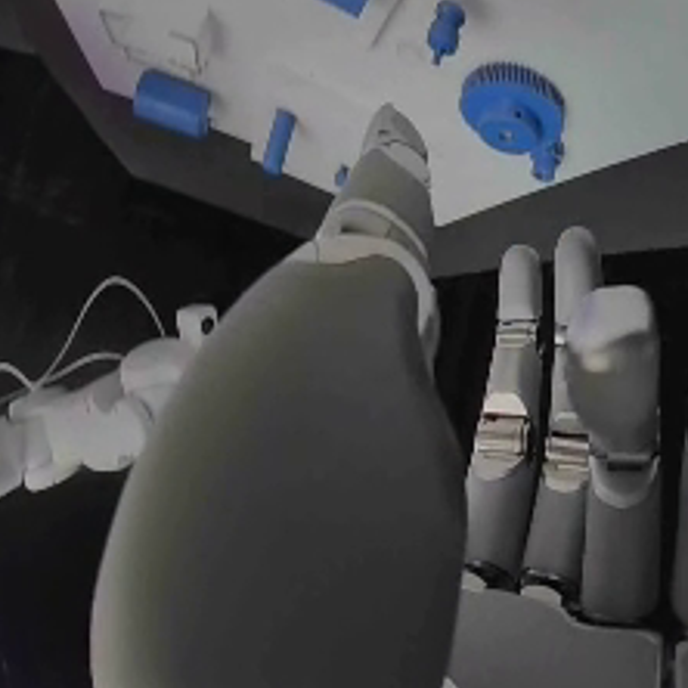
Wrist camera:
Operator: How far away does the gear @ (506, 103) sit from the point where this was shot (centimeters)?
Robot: 19 centimeters.
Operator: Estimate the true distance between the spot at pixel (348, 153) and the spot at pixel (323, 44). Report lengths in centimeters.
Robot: 10 centimeters.
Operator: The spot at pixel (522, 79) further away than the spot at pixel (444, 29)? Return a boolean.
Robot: True
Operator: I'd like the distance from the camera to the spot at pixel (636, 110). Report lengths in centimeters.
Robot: 16 centimeters.
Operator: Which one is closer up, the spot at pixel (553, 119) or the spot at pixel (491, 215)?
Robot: The spot at pixel (553, 119).
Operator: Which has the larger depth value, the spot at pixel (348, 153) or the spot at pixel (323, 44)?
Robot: The spot at pixel (348, 153).
